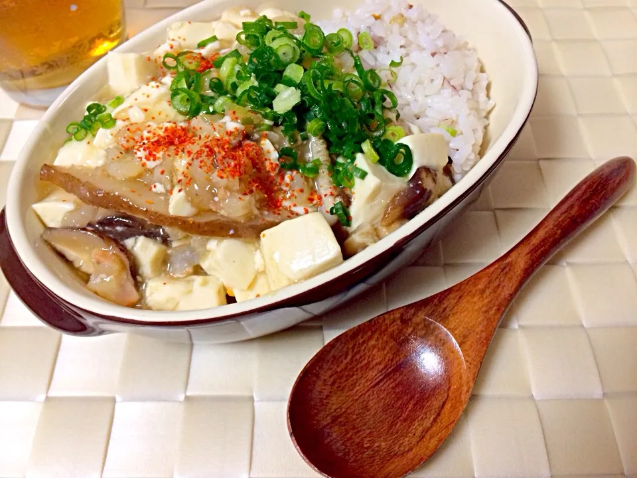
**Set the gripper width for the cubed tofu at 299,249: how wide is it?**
My estimate is 2.2 centimetres.

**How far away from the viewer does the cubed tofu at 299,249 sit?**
I'd estimate 19.0 centimetres.

